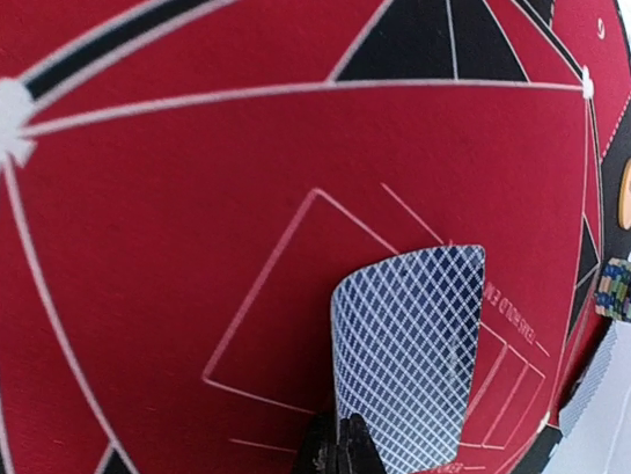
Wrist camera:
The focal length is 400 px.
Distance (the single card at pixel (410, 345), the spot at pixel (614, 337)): 0.27 m
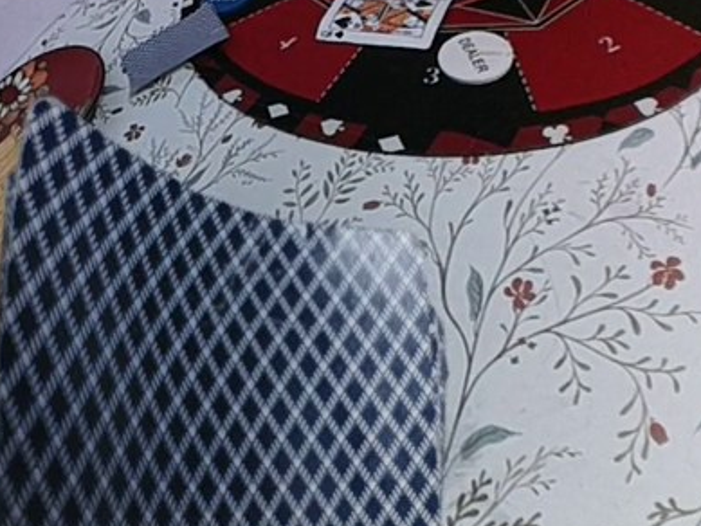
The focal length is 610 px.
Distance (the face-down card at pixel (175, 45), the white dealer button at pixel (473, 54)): 0.23 m
